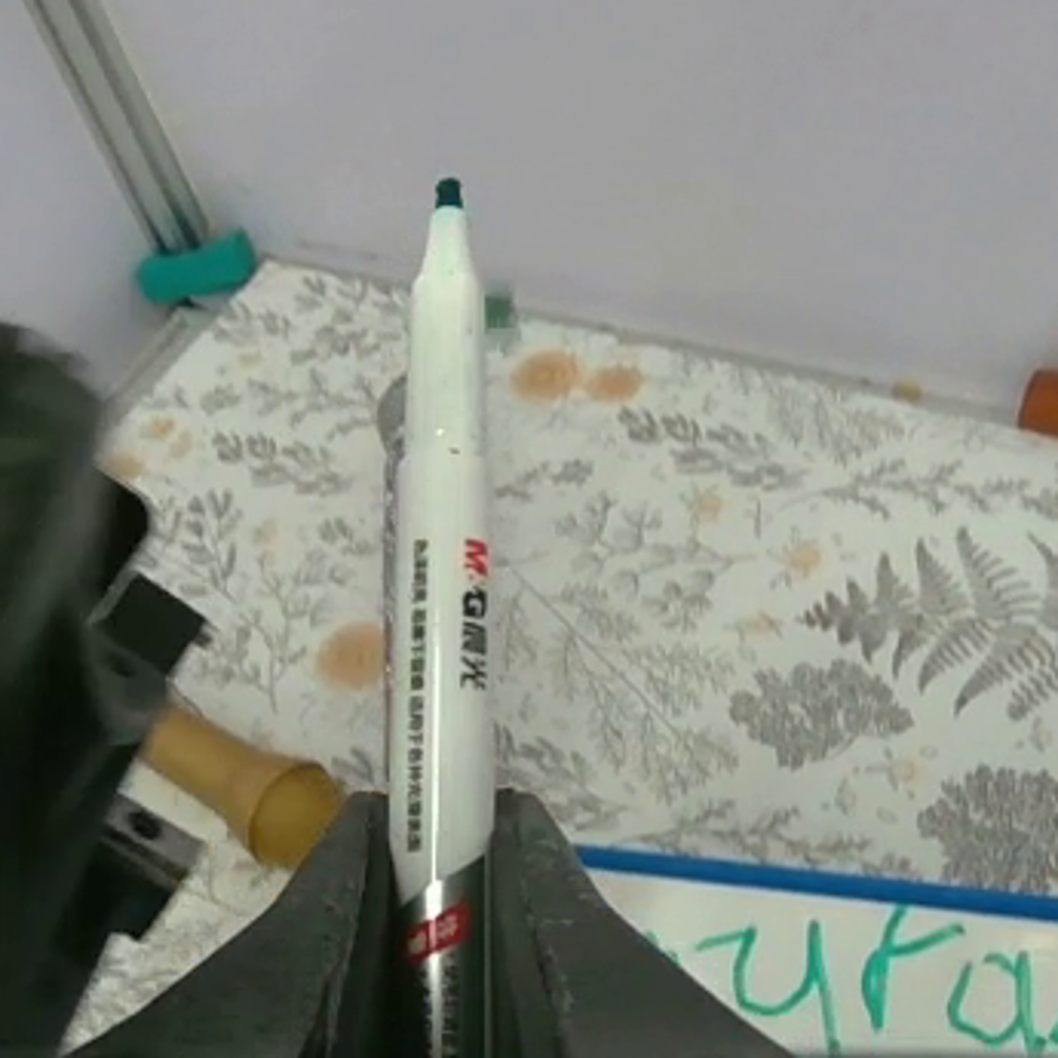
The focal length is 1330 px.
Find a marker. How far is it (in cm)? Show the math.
Position in the image: (440, 599)
Edges: (391, 778), (492, 778)
Size in the image = 492 - 391 = 101 px
Physical size ≈ 1.0 cm
Depth = focal length * physical size / size in the image = 1330 * 1.0 / 101 = 13.2 cm
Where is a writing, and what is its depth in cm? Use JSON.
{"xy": [936, 985], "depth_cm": 33.4}
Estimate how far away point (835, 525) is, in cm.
62.6
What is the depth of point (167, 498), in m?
0.756
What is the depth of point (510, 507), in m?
0.684
